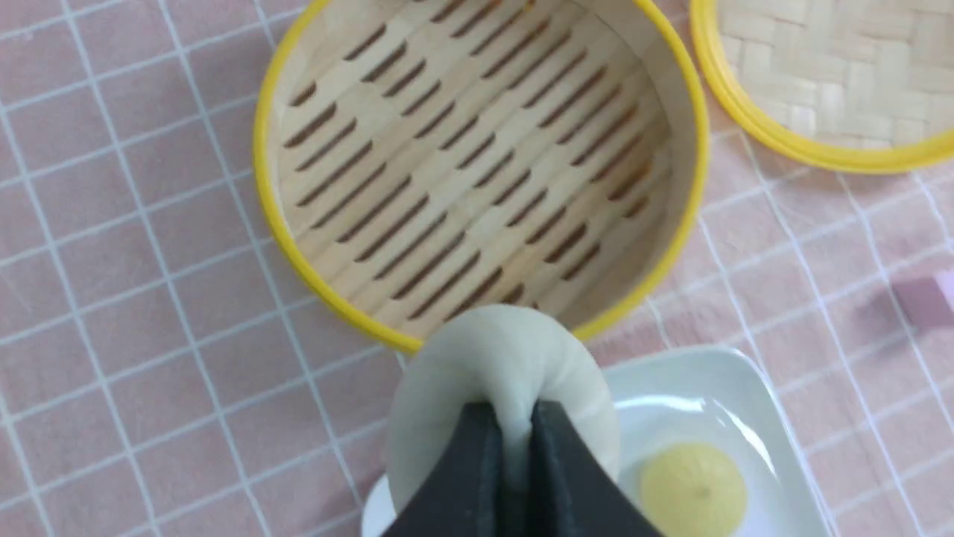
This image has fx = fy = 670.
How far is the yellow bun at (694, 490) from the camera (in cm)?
33.8
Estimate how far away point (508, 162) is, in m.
0.361
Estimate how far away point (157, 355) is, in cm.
35.2
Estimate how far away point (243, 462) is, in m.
0.352
